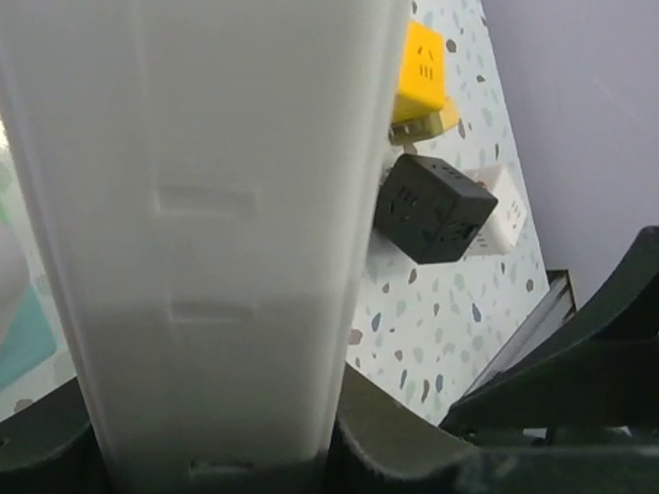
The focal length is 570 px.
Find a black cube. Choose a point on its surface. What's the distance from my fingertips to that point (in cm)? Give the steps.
Where the fingertips would meet: pixel (231, 326), depth ≈ 14.8 cm
Black cube: pixel (433, 212), depth ≈ 40.0 cm
Ahead = object depth - fingertip depth = 40.0 - 14.8 = 25.2 cm
Right of the fingertips ≈ 12.8 cm
Down from the fingertips ≈ -3.8 cm
Straight-line distance = sqrt(ahead^2 + right^2 + down^2) = sqrt(25.2^2 + 12.8^2 + (-3.8)^2) = 28.5 cm
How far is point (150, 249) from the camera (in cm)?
6.2
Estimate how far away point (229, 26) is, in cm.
5.0
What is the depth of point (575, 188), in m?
0.638
